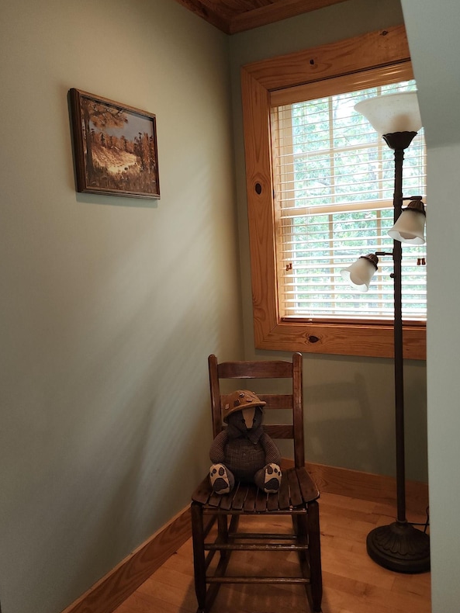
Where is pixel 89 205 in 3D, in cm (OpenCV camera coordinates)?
(-50, -36, 175)

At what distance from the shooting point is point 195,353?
2.34 metres

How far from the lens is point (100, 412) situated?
71.0 inches

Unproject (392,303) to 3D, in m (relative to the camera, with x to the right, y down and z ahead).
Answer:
(0.79, -0.02, 2.36)

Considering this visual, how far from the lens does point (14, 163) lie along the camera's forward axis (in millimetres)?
1487

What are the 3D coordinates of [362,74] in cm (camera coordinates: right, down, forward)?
(61, -107, 224)

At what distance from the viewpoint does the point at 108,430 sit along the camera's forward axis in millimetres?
1839

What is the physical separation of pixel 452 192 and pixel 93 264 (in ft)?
3.91

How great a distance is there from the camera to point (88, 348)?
1752mm

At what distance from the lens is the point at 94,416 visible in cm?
178

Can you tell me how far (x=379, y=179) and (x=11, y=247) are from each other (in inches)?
64.7

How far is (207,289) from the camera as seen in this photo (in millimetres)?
2419

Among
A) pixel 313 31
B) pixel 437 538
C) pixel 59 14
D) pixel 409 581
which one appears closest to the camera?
pixel 437 538

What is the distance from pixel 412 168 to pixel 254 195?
795 mm

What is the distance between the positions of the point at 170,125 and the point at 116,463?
4.70 ft

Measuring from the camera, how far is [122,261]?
1894 millimetres

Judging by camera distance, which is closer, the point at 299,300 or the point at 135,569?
the point at 135,569

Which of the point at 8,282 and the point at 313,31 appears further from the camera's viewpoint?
the point at 313,31

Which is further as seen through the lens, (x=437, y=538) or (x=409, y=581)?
(x=409, y=581)

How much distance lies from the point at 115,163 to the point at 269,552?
1.74 metres

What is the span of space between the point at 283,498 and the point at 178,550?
2.37ft

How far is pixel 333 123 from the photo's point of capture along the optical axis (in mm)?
2371

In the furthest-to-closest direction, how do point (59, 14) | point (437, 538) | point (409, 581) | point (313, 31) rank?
point (313, 31)
point (409, 581)
point (59, 14)
point (437, 538)
